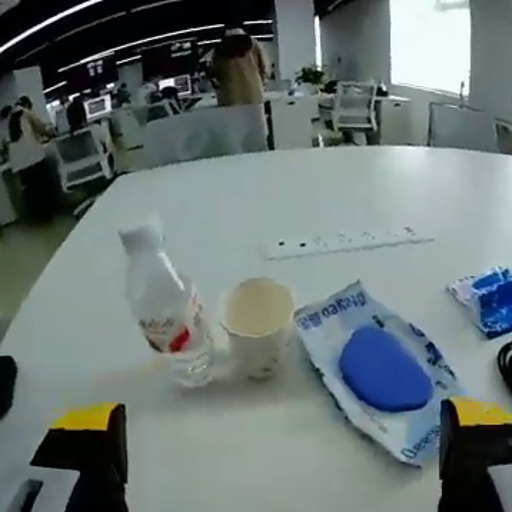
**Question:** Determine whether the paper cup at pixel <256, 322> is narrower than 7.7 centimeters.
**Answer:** Yep.

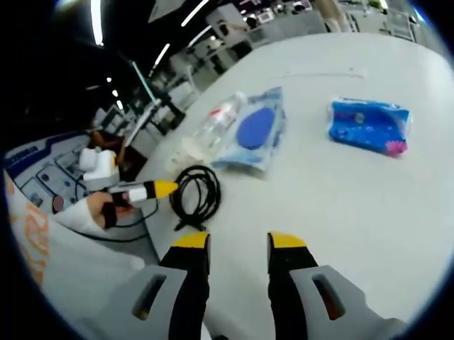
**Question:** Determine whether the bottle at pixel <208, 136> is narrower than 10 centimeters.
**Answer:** Yep.

